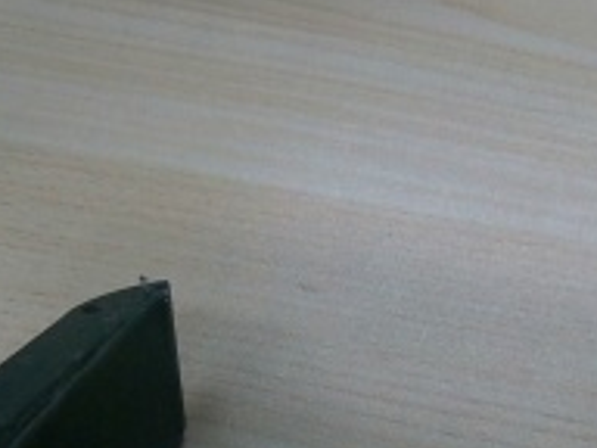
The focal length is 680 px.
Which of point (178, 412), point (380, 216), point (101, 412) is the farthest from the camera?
point (380, 216)

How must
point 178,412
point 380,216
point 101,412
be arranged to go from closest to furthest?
1. point 101,412
2. point 178,412
3. point 380,216

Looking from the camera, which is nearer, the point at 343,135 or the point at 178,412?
the point at 178,412

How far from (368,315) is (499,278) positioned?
0.89 inches

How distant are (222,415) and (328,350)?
0.060 ft

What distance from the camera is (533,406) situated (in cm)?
9.5

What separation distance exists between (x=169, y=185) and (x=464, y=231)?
5.3 centimetres

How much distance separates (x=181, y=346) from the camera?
0.108 meters

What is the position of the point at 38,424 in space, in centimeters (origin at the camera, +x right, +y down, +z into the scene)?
(-2.2, 1.7, 6.2)

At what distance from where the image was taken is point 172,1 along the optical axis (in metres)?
0.152

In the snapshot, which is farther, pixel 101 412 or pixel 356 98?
pixel 356 98

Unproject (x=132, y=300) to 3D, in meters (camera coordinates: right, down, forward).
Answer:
(-0.019, 0.009, 0.082)

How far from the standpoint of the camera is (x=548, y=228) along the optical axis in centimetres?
11.2

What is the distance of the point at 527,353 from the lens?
0.328 ft

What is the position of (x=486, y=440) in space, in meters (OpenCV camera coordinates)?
(0.027, 0.032, 0.094)

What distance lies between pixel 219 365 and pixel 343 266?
0.083 ft

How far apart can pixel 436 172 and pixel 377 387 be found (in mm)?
42

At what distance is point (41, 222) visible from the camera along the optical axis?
0.409 ft

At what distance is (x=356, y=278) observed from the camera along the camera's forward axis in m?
0.111

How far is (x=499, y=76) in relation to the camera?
0.431 ft

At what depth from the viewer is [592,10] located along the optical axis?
13.9 cm

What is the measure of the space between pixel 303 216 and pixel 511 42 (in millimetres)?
59

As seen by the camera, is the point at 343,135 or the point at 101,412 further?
the point at 343,135
